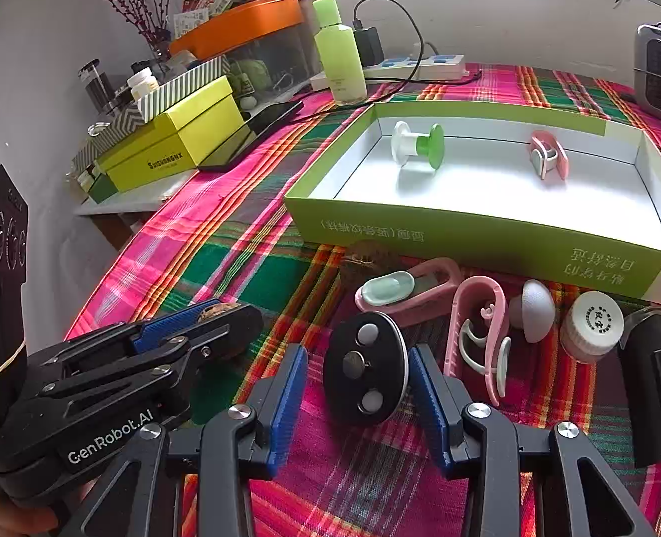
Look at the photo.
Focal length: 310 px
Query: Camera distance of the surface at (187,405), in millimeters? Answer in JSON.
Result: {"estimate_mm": 89}
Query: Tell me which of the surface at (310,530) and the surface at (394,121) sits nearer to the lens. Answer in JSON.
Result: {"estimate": "surface at (310,530)"}
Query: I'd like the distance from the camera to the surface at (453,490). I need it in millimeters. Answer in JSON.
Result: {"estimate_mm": 84}
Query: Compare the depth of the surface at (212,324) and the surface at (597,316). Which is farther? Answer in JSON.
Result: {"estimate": "surface at (212,324)"}
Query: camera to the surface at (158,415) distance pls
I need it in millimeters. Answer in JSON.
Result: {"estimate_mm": 80}
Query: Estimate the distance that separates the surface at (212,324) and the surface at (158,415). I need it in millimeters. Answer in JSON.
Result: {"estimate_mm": 55}
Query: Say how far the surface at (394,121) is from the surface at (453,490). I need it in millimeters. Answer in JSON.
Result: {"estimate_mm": 271}
